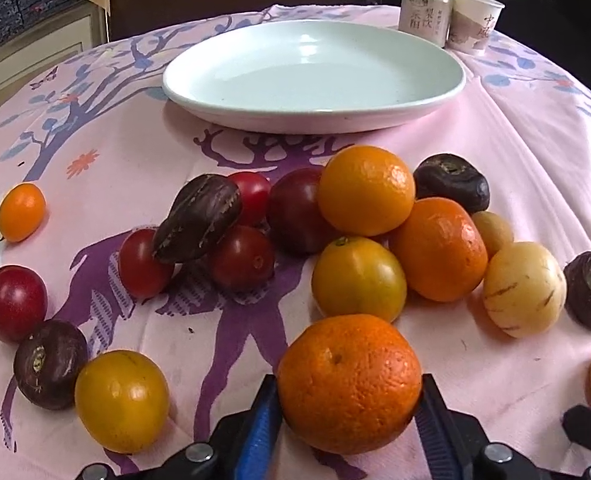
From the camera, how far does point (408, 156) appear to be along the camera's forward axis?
0.228 meters

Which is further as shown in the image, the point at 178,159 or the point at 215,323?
the point at 178,159

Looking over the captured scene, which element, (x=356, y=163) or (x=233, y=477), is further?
(x=356, y=163)

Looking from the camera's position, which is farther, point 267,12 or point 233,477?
point 267,12

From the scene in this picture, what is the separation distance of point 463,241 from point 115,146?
261 millimetres

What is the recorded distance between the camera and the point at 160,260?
0.139 meters

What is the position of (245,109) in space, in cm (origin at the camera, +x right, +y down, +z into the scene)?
(-3.1, -7.8, 20.5)

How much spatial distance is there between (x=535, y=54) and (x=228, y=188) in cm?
55.2

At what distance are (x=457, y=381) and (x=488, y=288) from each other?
0.134ft

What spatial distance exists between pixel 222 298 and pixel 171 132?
0.535 ft

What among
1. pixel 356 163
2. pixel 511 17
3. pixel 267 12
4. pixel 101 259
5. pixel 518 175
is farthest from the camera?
pixel 511 17

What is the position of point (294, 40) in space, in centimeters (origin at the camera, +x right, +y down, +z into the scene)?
(-0.8, -22.8, 36.6)

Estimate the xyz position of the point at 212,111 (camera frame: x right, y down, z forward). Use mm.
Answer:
(-53, -82, 215)

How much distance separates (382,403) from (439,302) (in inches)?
2.98

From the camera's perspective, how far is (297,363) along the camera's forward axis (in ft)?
0.334

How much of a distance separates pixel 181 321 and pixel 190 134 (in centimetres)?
15.6

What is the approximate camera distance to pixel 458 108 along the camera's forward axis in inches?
11.09

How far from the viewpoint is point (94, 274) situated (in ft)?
0.581

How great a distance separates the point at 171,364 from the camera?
140 mm

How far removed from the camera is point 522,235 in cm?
17.8

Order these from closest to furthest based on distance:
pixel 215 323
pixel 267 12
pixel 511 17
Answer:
pixel 215 323 → pixel 267 12 → pixel 511 17

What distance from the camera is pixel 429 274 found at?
133 millimetres

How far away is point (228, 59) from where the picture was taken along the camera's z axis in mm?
336
